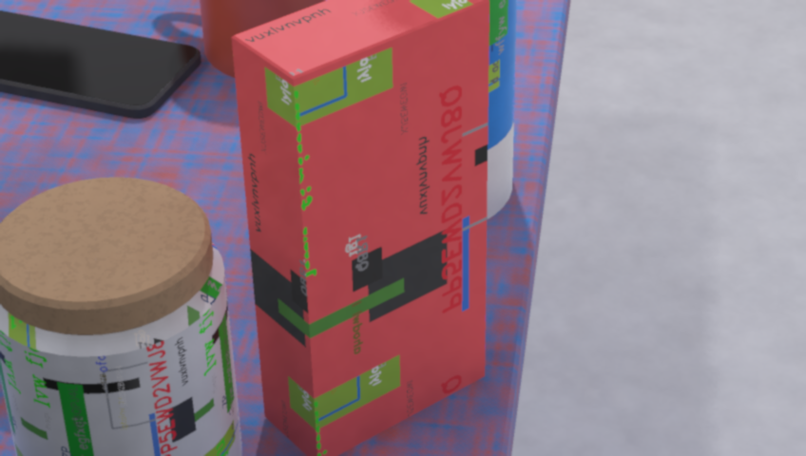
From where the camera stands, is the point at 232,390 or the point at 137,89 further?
the point at 137,89

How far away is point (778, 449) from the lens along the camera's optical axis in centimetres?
189.8

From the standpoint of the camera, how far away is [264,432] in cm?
70.1

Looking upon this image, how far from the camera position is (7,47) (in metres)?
0.949

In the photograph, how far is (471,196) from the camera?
0.666 metres

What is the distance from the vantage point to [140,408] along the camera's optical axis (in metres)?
0.611

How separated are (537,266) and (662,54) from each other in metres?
0.580

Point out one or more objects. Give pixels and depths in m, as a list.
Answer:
- box (365, 210): 0.631 m

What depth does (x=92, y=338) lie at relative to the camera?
594 mm

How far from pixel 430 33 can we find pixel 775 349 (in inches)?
59.45

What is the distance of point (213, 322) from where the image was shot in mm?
619

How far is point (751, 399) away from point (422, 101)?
1.422 metres

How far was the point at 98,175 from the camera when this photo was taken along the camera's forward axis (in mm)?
858

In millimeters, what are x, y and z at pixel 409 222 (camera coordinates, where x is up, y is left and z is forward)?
(2, -2, 650)

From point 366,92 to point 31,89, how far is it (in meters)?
0.364

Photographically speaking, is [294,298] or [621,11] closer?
[294,298]

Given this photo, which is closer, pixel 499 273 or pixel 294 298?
pixel 294 298

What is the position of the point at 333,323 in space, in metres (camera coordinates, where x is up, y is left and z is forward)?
(-0.036, 0.027, 0.649)
